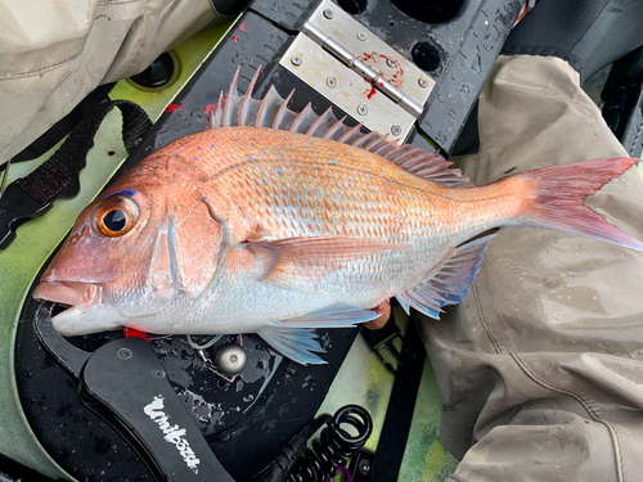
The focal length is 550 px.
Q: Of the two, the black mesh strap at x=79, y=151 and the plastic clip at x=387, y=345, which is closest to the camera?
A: the black mesh strap
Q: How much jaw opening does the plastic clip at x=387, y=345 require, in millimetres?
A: 27 mm
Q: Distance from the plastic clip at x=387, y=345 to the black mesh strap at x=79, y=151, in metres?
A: 0.277 m
